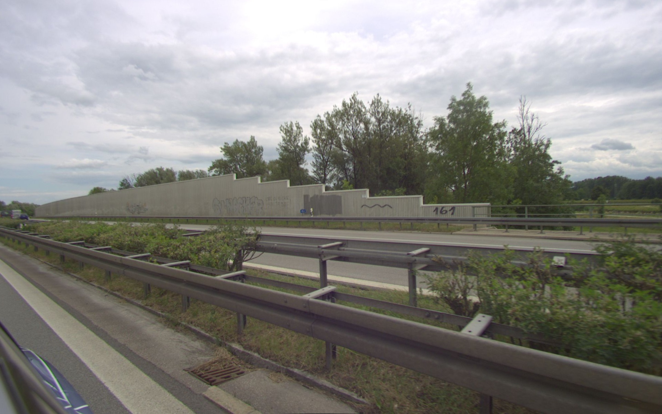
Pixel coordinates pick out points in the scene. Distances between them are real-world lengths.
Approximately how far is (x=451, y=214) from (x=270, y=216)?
590 inches

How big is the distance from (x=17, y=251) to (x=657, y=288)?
18514 mm

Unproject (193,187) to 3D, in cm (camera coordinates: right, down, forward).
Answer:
(-1421, -190, 3709)

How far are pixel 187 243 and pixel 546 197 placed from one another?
35.1 metres

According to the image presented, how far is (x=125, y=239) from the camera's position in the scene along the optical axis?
7.75 m

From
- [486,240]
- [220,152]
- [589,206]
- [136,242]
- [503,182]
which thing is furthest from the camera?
[220,152]

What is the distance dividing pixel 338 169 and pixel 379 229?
3635 cm

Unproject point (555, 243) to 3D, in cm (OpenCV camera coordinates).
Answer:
(782, 125, 1173)

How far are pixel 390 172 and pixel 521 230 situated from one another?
1362 inches

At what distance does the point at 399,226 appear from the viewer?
19.6 metres

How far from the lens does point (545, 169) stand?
30.5m

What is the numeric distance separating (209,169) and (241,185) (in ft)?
151

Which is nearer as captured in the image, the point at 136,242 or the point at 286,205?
the point at 136,242

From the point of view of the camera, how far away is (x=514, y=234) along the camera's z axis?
1448cm

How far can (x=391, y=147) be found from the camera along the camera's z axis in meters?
51.2

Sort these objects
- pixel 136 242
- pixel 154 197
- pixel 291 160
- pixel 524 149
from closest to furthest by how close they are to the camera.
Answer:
1. pixel 136 242
2. pixel 524 149
3. pixel 154 197
4. pixel 291 160

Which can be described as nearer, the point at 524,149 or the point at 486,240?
the point at 486,240

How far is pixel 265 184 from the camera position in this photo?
94.6 feet

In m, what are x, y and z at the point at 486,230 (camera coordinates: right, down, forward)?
(7.68, 1.13, 16.47)

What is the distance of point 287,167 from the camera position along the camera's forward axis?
223 ft

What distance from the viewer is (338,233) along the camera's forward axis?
17.9 metres

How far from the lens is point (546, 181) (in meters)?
30.5

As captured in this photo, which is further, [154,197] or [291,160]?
[291,160]
